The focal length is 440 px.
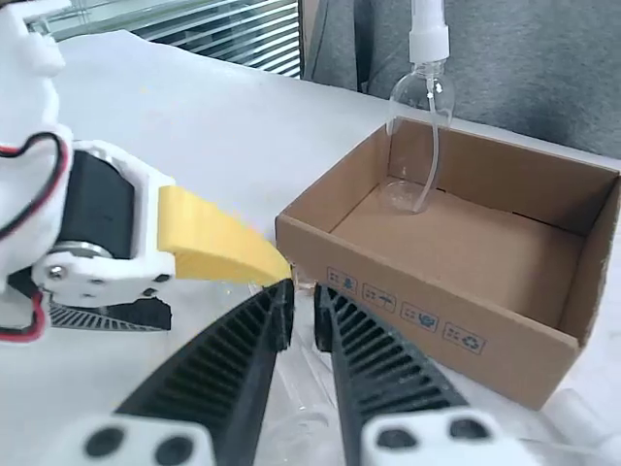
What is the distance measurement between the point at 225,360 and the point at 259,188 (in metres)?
0.262

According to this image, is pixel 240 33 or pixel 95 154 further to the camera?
pixel 240 33

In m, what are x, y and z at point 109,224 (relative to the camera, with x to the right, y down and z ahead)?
(-0.059, -0.002, 0.124)

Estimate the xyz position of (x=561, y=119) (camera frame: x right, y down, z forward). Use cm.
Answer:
(21.4, -10.0, 38.9)

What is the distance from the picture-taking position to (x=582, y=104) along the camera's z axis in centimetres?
37.3

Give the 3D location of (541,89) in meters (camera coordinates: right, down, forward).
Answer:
(0.195, -0.126, 0.386)

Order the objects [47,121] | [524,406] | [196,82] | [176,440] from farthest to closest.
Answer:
[196,82] > [524,406] > [47,121] > [176,440]

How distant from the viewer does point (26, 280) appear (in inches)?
4.71

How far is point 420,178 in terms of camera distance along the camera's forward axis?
31.8cm

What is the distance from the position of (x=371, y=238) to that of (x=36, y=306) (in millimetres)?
215

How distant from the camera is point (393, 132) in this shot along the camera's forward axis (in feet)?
0.997

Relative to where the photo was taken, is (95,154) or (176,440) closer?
(176,440)

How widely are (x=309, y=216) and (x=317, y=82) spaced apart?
0.343 m

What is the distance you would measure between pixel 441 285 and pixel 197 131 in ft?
0.991

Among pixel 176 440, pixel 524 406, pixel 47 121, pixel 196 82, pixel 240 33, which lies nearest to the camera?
pixel 176 440

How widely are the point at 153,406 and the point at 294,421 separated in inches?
5.28

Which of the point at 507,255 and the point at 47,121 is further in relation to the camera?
the point at 507,255

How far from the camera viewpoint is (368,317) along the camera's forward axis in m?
0.118

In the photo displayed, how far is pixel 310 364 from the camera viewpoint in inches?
8.88

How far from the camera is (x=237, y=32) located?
92.7 centimetres

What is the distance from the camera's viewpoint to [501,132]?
0.418m

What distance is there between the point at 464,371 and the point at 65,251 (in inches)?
7.34

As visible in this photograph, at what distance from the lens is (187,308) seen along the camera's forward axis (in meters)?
0.252
